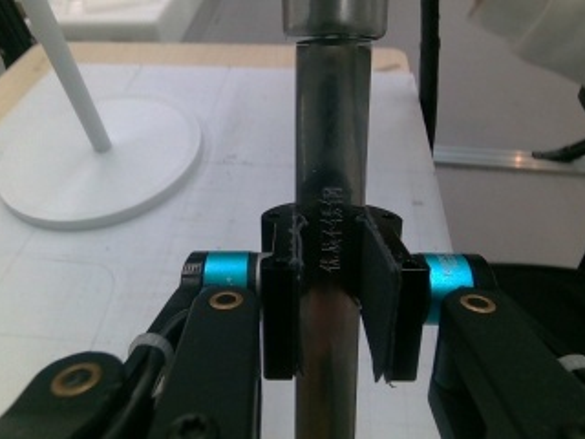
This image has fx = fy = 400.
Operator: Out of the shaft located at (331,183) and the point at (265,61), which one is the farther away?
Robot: Probably the point at (265,61).
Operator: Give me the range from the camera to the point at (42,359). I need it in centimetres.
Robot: Looks like 28 cm.
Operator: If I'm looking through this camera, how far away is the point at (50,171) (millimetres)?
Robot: Close to 396 mm.
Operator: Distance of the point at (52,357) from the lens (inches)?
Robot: Roughly 11 in from the viewpoint.
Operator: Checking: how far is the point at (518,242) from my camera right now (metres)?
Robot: Around 1.10 m.
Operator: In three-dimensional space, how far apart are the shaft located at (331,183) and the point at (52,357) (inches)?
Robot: Just about 11 in.
